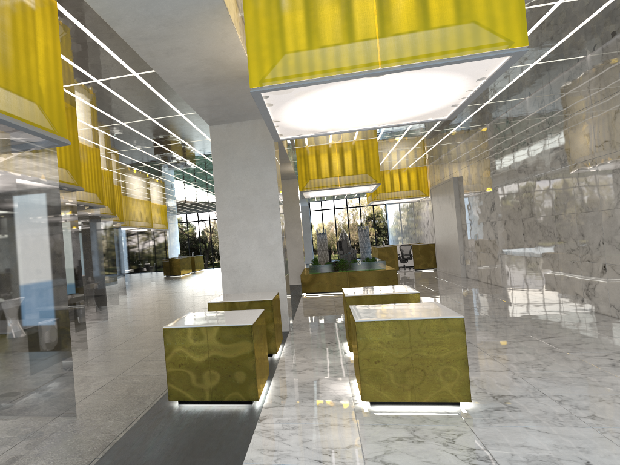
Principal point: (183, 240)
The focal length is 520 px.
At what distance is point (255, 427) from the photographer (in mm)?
6309

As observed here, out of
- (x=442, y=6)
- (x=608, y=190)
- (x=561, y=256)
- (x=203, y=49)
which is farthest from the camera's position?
(x=561, y=256)

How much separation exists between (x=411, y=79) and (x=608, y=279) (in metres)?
8.91

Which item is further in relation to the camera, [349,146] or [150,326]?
[349,146]

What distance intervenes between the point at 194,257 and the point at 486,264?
2981cm

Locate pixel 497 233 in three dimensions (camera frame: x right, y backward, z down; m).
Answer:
(11.29, -18.61, -0.25)

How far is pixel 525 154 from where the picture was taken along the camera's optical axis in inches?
615

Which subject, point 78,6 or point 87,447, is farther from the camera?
point 78,6

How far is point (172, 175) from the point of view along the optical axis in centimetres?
2551

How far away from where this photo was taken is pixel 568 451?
501 centimetres

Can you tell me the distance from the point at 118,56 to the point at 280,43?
13.6 feet

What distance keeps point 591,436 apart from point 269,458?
10.9ft

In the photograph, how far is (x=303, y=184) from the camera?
20446mm

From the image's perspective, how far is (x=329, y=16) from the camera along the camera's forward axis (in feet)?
20.3

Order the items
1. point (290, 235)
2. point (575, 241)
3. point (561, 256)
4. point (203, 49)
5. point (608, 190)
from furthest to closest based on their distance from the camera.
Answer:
point (290, 235)
point (561, 256)
point (575, 241)
point (608, 190)
point (203, 49)

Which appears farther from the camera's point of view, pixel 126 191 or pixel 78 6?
pixel 126 191

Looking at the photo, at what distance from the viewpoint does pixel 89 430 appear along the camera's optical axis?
6645mm

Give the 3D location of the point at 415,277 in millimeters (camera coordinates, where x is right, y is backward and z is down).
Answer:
(11400, -25493, 1807)

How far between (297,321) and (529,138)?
8829 millimetres

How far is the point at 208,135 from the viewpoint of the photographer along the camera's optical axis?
17.0 metres

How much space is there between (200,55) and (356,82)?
2.93 meters

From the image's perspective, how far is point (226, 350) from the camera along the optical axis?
23.4 feet

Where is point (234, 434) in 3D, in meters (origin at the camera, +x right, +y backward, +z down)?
(0.59, -6.14, 2.31)
